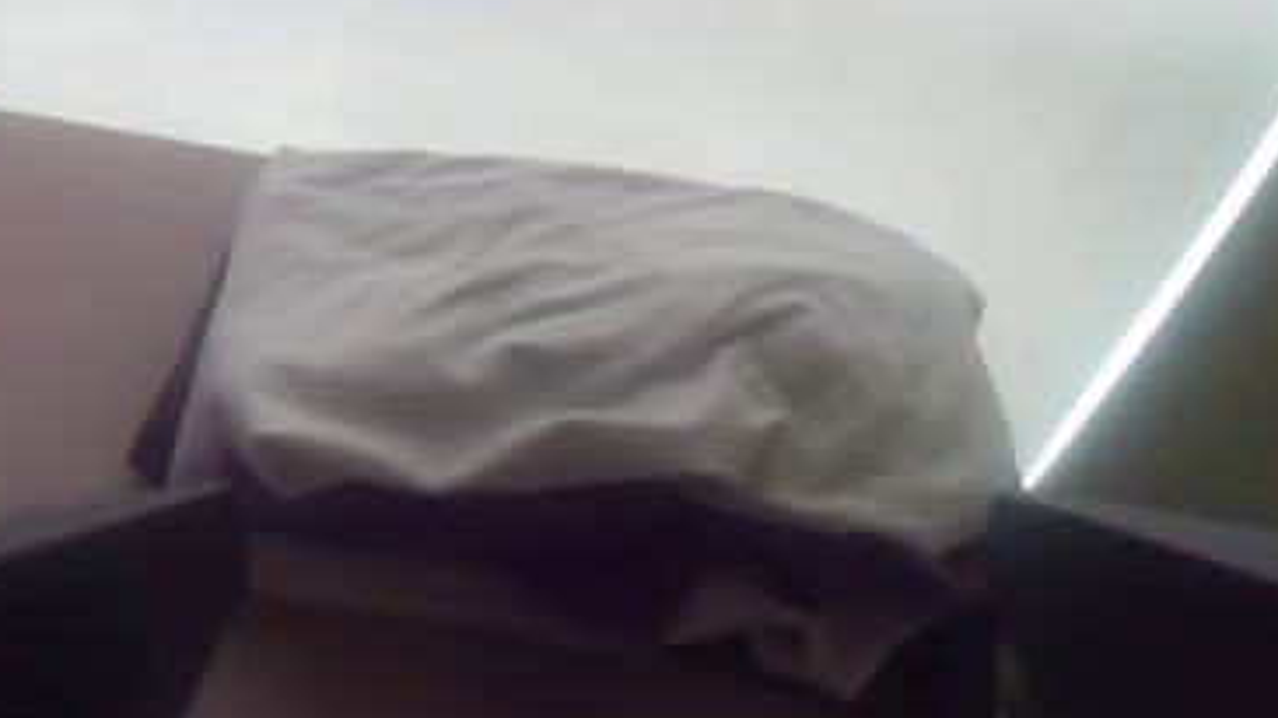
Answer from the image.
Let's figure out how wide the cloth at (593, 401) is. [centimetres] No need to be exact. 18
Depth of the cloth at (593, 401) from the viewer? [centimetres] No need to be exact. 38
